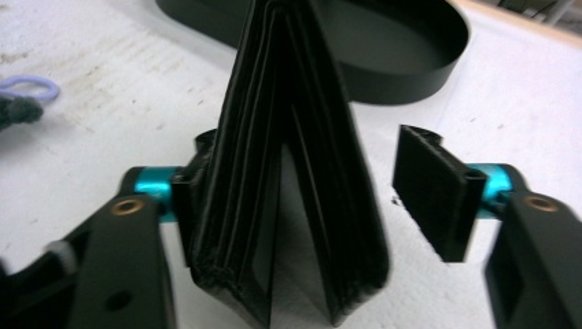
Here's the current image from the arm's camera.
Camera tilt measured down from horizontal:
55°
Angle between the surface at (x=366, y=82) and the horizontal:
86°
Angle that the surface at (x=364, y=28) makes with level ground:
1°
